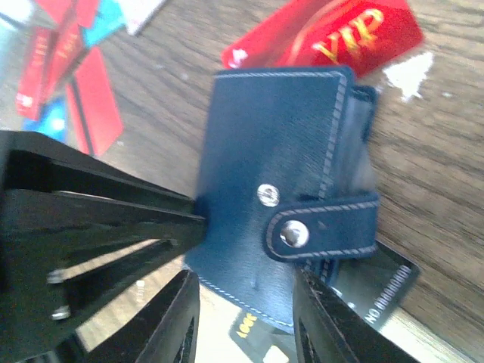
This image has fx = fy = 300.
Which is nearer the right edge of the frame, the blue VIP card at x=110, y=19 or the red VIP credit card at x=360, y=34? the red VIP credit card
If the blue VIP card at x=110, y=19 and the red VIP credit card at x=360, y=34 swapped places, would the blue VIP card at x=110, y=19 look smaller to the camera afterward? no
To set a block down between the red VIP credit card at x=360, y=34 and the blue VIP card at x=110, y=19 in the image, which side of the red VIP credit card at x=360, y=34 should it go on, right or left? left
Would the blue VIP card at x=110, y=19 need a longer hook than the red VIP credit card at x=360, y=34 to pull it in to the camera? yes
